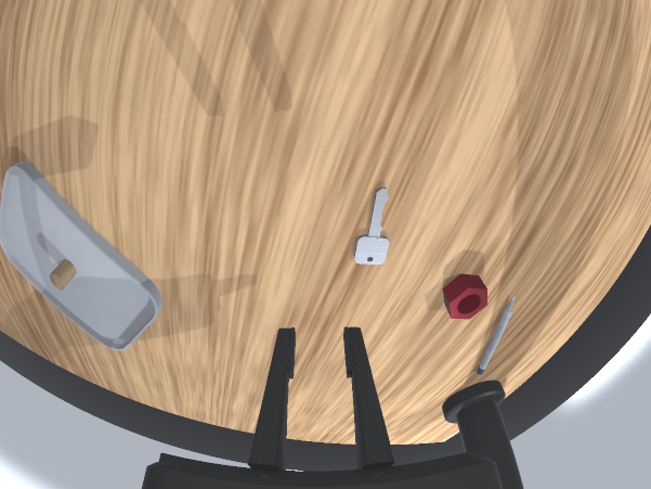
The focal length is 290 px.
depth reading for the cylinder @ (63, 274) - 17.8 cm
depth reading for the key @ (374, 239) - 18.5 cm
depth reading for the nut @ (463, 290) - 19.6 cm
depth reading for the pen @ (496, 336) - 24.6 cm
